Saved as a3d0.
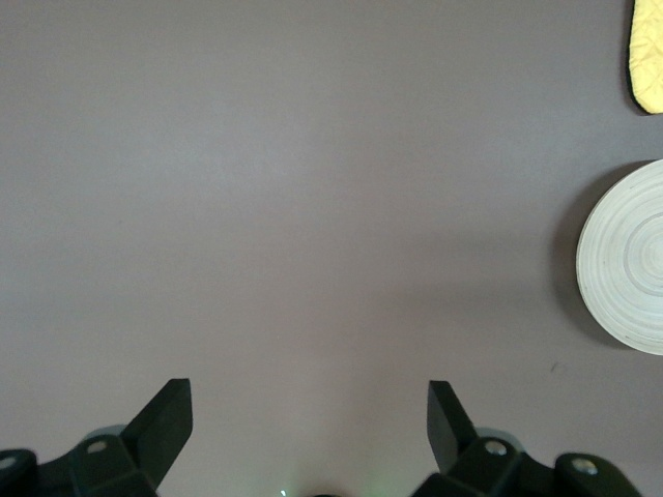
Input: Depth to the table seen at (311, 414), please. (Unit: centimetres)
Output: The table seen at (311, 414) lies at roughly 69.7 cm from the camera.
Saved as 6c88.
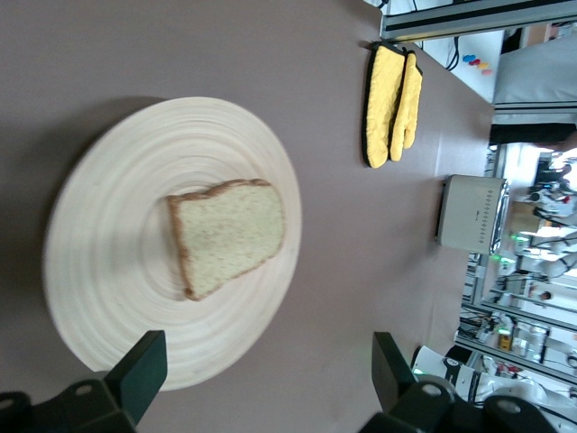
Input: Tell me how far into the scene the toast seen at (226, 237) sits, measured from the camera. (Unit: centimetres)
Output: The picture puts the toast seen at (226, 237) at a depth of 40.5 cm.
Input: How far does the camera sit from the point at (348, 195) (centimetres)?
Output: Relative to the camera, the point at (348, 195) sits at a depth of 67.4 cm.
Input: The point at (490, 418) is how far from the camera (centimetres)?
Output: The range from the camera to the point at (490, 418) is 9.3 cm.
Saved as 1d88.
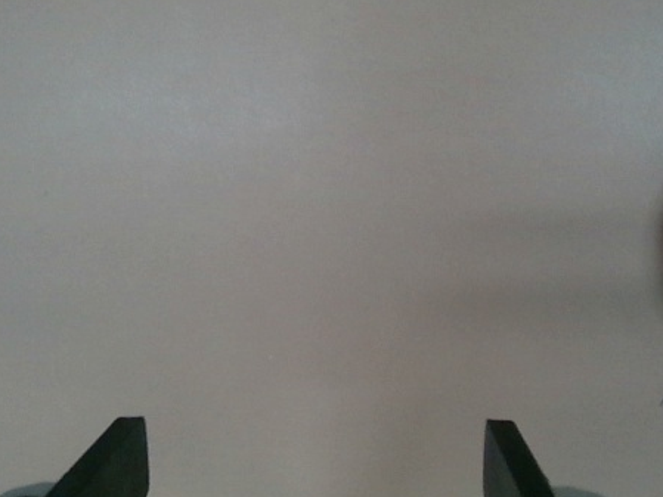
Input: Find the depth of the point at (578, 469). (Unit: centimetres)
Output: From where the picture was taken, the point at (578, 469) is about 67.7 cm away.
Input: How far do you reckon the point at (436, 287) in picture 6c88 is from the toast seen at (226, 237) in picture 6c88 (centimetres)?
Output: The straight-line distance between the point at (436, 287) in picture 6c88 and the toast seen at (226, 237) in picture 6c88 is 115.7 cm.
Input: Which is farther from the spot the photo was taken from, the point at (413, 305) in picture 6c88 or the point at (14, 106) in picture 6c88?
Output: Between the point at (14, 106) in picture 6c88 and the point at (413, 305) in picture 6c88, the one that lies farther from the camera is the point at (413, 305) in picture 6c88.
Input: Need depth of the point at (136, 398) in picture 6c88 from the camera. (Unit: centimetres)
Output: From the look of it, the point at (136, 398) in picture 6c88 is 12.3 cm from the camera.
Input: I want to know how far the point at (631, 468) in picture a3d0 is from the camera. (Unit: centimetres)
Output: The picture puts the point at (631, 468) in picture a3d0 at a depth of 68.5 cm.
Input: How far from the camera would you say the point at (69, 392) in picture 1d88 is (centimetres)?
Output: The range from the camera to the point at (69, 392) in picture 1d88 is 71.2 cm.
